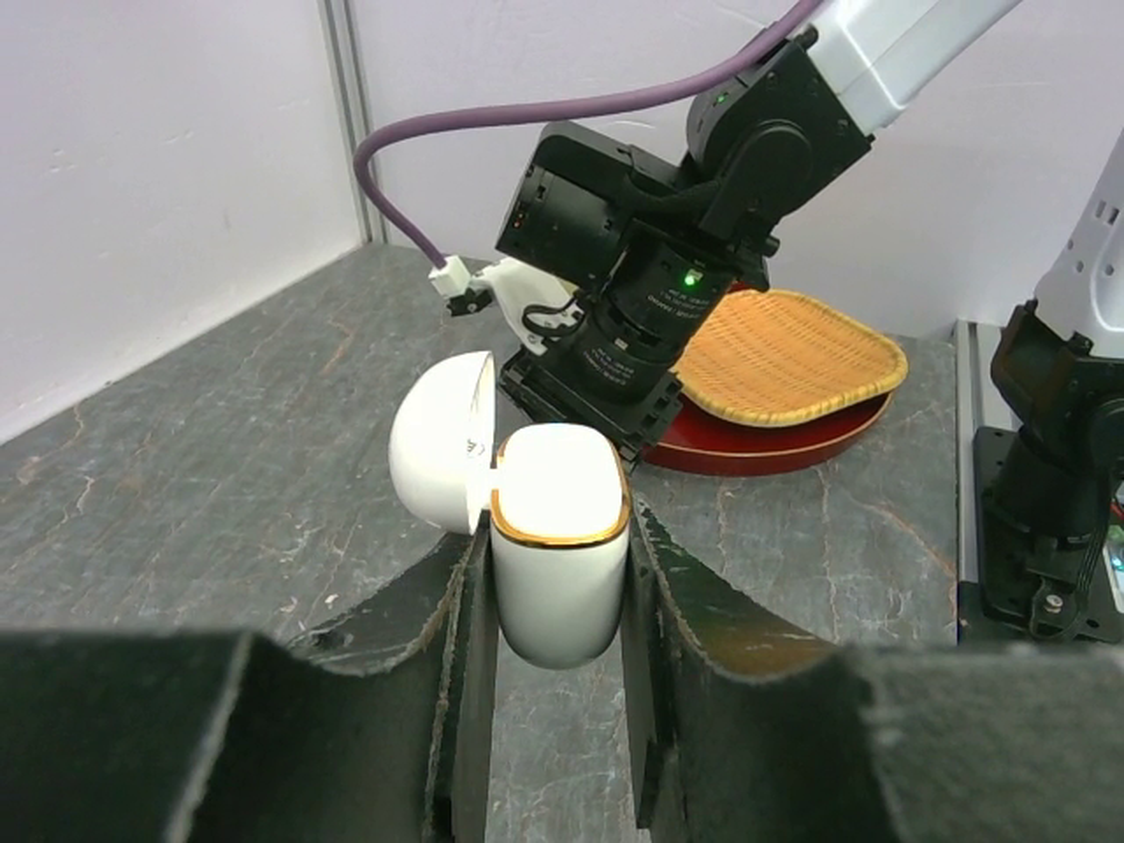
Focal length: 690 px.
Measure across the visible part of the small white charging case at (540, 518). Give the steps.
True size ≈ 5.6 cm
Edges: (428, 370), (618, 621)
Size in the image = √((618 − 428)² + (621 − 370)²) = 315 px
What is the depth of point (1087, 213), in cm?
35.4
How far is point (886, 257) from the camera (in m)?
0.71
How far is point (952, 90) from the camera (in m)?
0.61
